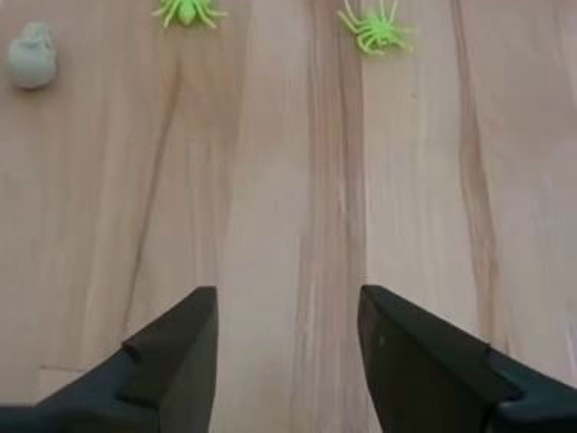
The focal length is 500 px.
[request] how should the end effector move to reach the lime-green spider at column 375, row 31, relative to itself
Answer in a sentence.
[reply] To land the fingertips on the lime-green spider at column 375, row 31, translate the gripper 4.7 centimetres right, 5.7 centimetres up and 12.4 centimetres forward.
